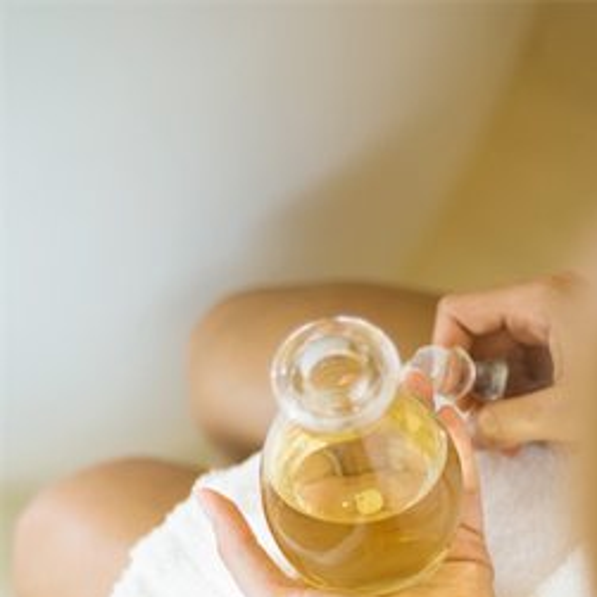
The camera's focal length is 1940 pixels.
Quick one: is the glass bottle at pixel x=360, y=457 under 0.032 meters wide? (yes/no)

no

How long is the glass bottle at pixel x=360, y=457?

~0.110 meters

What's the depth of the glass bottle at pixel x=360, y=457 in this frame?

~0.780 meters

